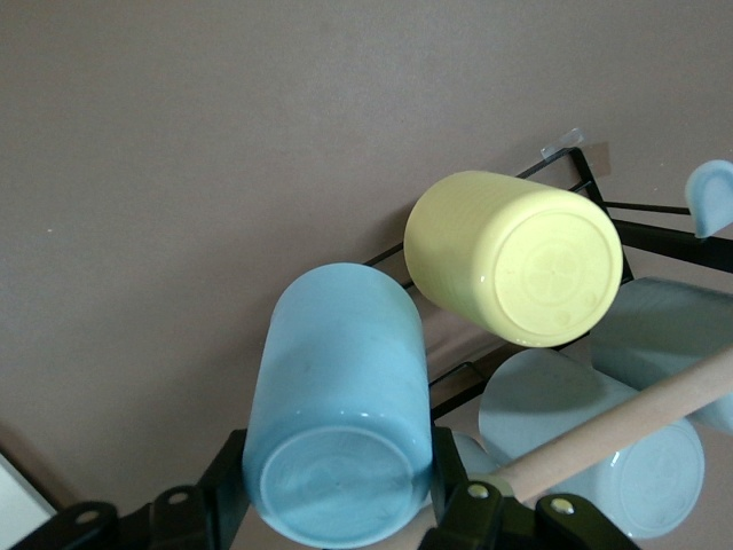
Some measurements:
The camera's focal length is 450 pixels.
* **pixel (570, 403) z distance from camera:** 21 cm
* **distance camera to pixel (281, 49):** 28 cm
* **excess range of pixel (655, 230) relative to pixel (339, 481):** 10 cm
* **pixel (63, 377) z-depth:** 31 cm
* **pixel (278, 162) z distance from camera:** 29 cm
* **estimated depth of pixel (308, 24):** 27 cm
